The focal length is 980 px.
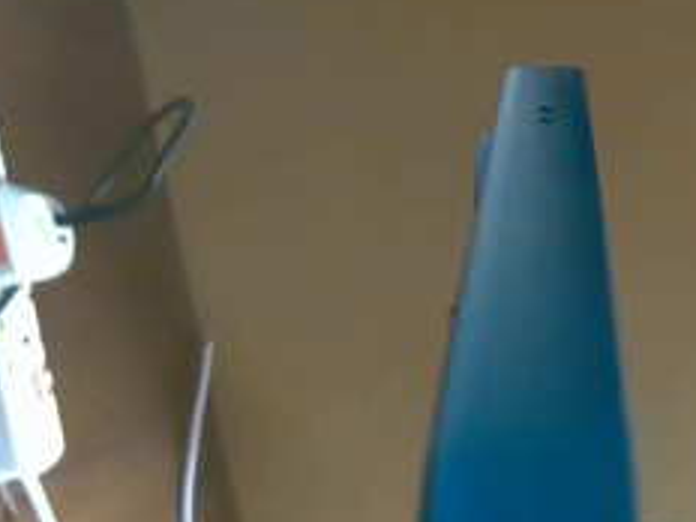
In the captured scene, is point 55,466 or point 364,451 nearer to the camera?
point 55,466

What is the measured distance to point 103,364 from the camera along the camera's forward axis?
2.397 feet

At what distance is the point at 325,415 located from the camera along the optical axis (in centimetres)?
93.8

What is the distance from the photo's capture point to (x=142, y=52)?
0.969 m

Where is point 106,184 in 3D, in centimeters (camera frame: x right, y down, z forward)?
(-17.9, -5.7, 80.2)

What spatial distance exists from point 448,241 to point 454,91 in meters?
0.138

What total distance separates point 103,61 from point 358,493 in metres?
0.440

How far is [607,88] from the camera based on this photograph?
0.870 meters

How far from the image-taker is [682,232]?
851 mm

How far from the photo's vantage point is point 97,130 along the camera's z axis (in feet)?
2.701

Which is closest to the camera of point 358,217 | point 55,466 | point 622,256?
point 55,466

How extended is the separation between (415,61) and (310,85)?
10.0cm

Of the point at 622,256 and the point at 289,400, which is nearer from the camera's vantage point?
the point at 622,256

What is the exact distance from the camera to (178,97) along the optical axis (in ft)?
3.167

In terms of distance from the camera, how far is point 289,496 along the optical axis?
948 mm

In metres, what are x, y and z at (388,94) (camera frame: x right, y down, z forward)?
(0.040, -0.153, 0.920)

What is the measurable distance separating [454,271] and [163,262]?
25.7cm

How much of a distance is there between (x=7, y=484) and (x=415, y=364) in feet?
1.383

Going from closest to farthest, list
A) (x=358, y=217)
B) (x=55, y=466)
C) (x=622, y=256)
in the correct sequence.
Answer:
1. (x=55, y=466)
2. (x=622, y=256)
3. (x=358, y=217)

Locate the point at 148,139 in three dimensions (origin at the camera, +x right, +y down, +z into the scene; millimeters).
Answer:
(-171, -107, 926)

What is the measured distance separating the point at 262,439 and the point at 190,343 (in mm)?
115

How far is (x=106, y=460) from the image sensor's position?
701 millimetres
